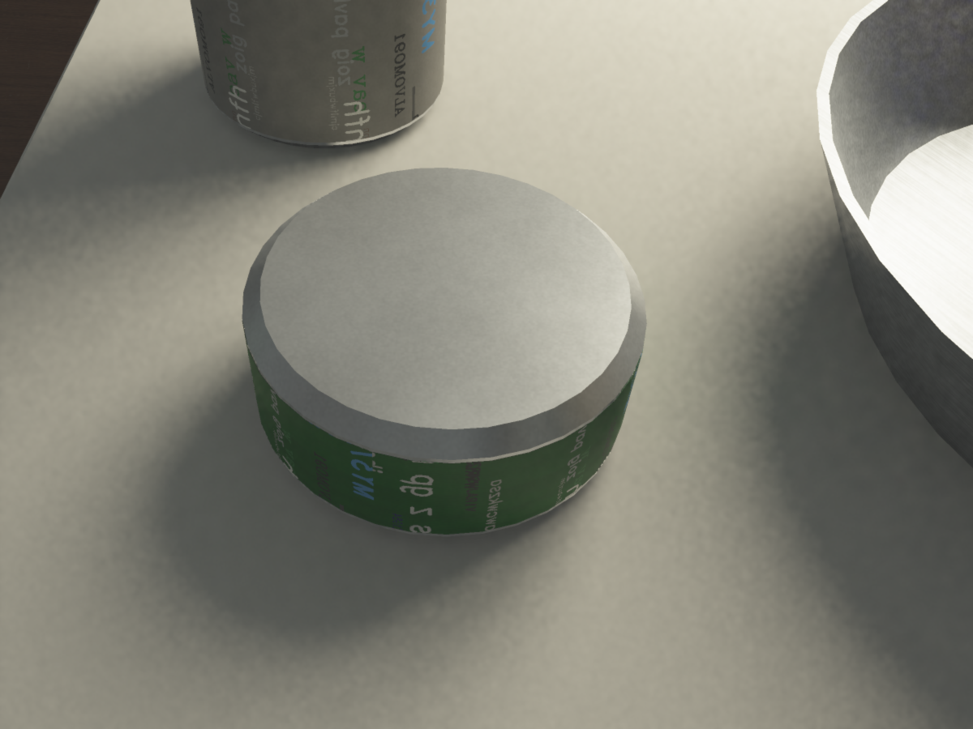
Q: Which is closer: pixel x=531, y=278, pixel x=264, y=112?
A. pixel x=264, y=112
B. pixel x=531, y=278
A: B
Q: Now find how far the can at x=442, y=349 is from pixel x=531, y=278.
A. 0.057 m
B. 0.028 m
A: B
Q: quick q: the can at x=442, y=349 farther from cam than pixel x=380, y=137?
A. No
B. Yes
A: A
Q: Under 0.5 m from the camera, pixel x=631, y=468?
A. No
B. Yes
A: B
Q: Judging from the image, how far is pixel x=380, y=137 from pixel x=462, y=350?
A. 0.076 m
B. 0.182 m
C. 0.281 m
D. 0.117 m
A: D
